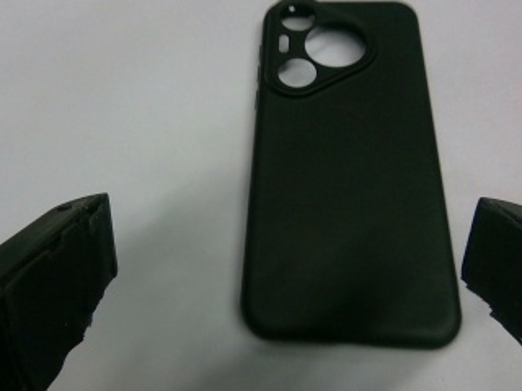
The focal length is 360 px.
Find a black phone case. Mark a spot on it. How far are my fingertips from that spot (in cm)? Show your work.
Where the fingertips would meet: at (286, 219), depth ≈ 11.4 cm
Black phone case: at (348, 281), depth ≈ 12.9 cm
Ahead = object depth − fingertip depth = 12.9 − 11.4 = 1.5 cm
Right of the fingertips ≈ 2.4 cm
Down from the fingertips ≈ 2.3 cm
Total distance = √(ahead² + right² + down²) = √(1.5² + 2.4² + 2.3²) = 3.6 cm
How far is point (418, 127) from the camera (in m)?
0.15
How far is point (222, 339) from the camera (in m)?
0.13
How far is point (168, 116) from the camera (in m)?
0.17
